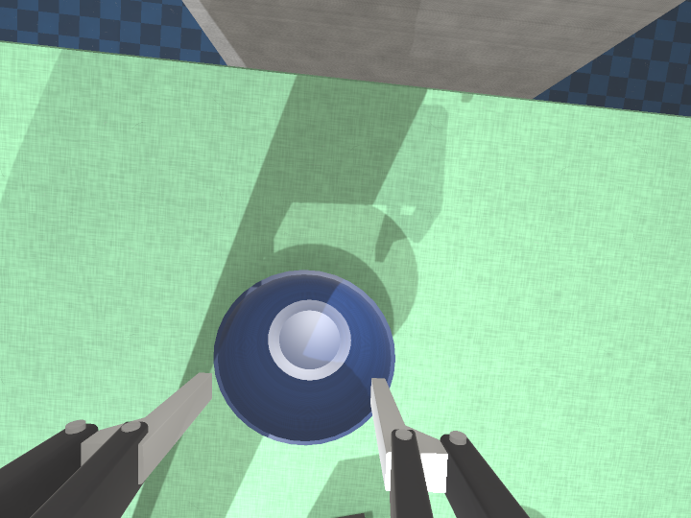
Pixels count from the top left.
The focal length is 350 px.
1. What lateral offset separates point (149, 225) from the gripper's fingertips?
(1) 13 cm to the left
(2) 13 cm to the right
1
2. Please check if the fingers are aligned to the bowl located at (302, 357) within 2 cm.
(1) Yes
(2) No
2
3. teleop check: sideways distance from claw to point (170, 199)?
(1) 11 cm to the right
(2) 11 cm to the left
2
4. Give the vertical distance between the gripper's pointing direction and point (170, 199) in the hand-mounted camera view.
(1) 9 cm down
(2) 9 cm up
2
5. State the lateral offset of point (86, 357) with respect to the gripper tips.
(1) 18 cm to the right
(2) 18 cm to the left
2
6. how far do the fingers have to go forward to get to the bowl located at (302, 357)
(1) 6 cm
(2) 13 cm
2
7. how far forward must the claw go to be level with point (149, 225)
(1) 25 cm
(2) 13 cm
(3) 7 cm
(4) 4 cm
2
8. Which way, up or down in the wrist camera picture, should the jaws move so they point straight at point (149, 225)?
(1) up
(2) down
1
